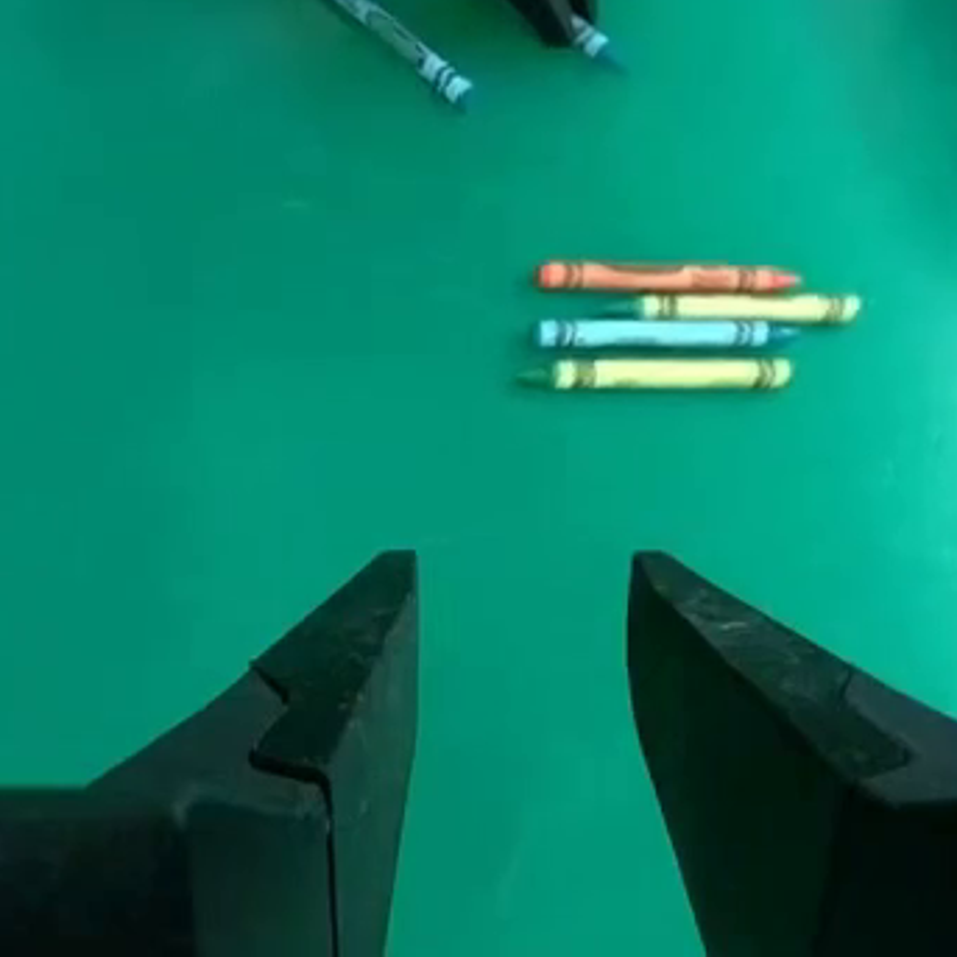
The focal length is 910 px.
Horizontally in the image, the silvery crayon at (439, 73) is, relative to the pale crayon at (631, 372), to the left.
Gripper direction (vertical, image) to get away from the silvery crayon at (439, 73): down.
